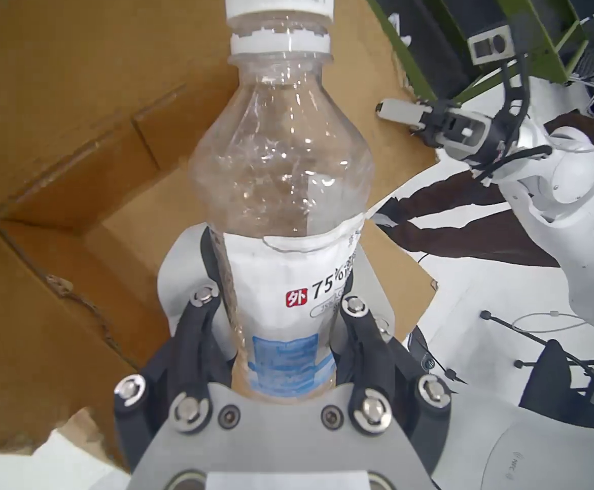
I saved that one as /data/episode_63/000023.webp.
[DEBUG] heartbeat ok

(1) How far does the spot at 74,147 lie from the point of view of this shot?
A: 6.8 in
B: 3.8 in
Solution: A
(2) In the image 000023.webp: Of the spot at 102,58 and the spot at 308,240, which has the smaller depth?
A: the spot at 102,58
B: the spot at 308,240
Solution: B
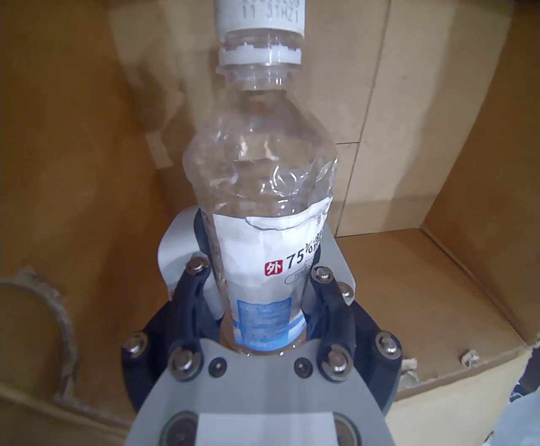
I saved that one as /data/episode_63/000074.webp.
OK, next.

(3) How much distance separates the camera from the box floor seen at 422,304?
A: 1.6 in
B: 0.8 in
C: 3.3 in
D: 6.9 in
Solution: D
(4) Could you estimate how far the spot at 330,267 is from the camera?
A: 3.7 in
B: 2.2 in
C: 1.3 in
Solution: A
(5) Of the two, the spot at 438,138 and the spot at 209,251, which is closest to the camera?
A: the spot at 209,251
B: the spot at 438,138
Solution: A
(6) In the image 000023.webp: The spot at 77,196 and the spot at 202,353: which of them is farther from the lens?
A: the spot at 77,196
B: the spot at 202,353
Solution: A
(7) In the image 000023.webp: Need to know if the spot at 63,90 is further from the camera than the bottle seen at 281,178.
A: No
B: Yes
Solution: B
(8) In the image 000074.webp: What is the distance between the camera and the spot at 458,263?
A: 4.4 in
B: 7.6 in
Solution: B
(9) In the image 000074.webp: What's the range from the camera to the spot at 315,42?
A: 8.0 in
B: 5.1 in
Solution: B
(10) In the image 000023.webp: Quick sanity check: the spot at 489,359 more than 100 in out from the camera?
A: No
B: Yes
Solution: A
